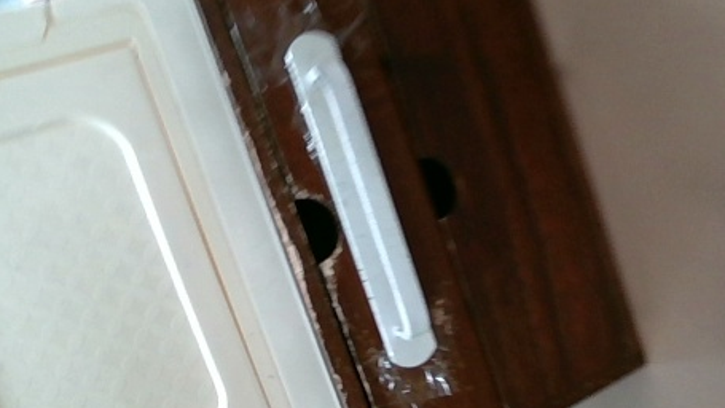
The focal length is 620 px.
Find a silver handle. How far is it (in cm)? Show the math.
Location: (357, 201)
Edge pixels: (305, 32), (416, 365)
Apparent size = sqrt((416 - 305)**2 + (365 - 32)**2) = 351 px
Physical size ~ 20.9 cm
Distance from the camera = focal length * physical size / apparent size = 620 * 20.9 / 351 = 36.9 cm
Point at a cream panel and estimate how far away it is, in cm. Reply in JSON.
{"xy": [62, 295], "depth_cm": 34.1}
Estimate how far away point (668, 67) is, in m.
0.34
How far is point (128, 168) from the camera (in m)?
0.35
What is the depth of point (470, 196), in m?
0.40
